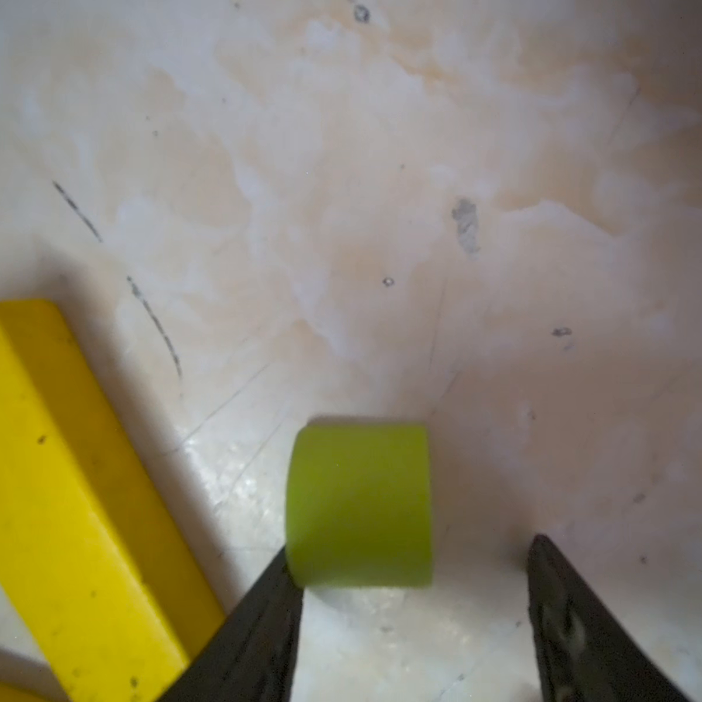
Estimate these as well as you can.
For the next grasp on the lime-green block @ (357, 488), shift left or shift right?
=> Confirmed: left.
